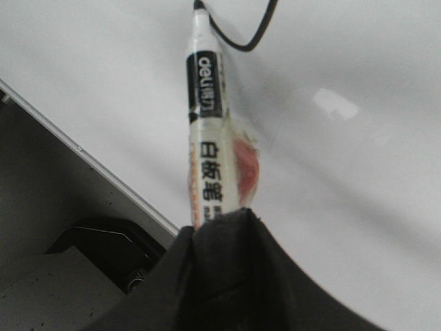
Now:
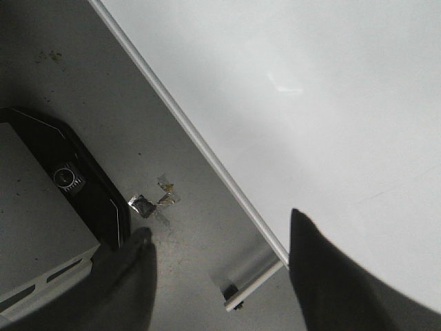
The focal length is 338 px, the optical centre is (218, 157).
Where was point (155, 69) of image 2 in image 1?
[168, 214]
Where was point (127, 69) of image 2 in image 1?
hidden
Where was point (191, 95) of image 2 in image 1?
hidden
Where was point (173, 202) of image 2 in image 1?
hidden
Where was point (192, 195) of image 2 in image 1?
hidden
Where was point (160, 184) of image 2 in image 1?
hidden
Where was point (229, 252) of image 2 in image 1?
hidden
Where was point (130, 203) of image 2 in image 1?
hidden
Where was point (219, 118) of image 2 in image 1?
hidden
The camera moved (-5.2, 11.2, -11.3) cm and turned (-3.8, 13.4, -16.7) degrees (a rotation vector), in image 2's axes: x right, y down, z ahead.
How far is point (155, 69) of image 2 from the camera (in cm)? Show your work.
In image 1: (168, 214)
Lens distortion: small
With the camera's turn undone = (168, 214) rotated by (3.8, -13.4, 16.7) degrees = (72, 165)
Shift in y = 165 - 69 = 96 px
Pixels from centre = 165 - 157 = 8 px
Depth = (focal length * move down - pixels from centre * move ahead) / shift = (338 * 11.2 - 8 * (-11.3)) / 96 = (3785.6 - (-90.4)) / 96 = 3876 / 96 = 40.4 cm
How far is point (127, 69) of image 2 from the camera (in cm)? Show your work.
In image 1: hidden, so can't triangulate
Depth: about 107.5 cm
